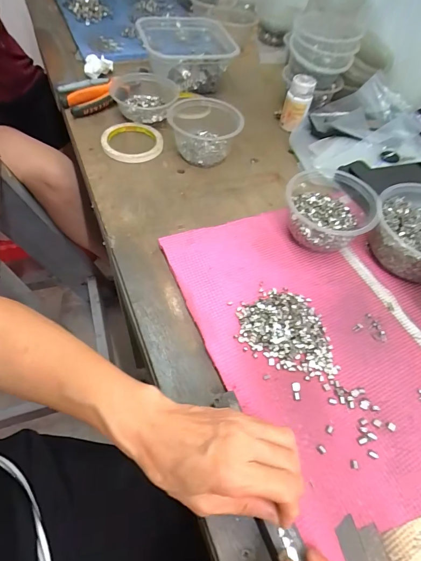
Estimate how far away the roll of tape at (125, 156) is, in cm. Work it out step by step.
Endpoints: (100, 142), (163, 142)
Real span ≈ 10.3 cm
Span in the image = 163 − 100 = 63 px
Focal length ≈ 330 px
Distance = focal length × real span ÷ span in the image = 330 × 10.3 ÷ 63 = 54.0 cm
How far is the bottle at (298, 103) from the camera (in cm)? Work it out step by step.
Endpoints: (306, 74), (288, 132)
Real span ≈ 10.8 cm
Span in the image = √((306 − 288)² + (132 − 74)²) = 61 px
Distance = focal length × real span ÷ span in the image = 330 × 10.8 ÷ 61 = 58.4 cm
